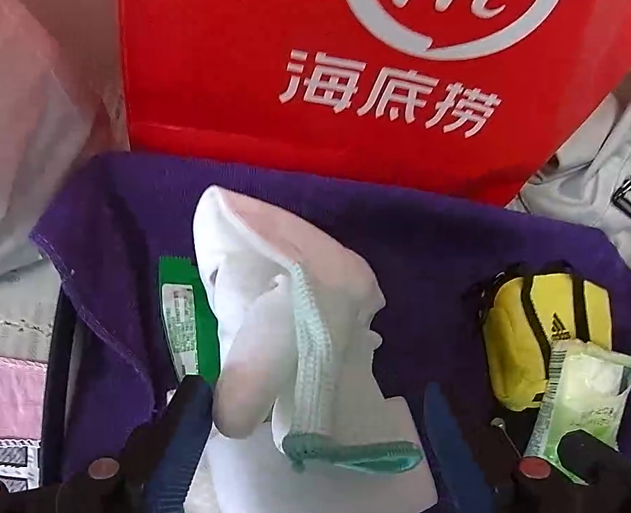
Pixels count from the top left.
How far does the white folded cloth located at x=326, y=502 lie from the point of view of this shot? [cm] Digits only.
12.6
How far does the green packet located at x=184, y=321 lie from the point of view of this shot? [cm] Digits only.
17.9
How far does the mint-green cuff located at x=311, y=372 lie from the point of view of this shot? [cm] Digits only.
10.8
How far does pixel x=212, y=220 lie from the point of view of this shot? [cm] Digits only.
15.0
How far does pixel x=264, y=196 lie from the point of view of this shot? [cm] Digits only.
20.0
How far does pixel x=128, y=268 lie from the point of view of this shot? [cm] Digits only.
17.5
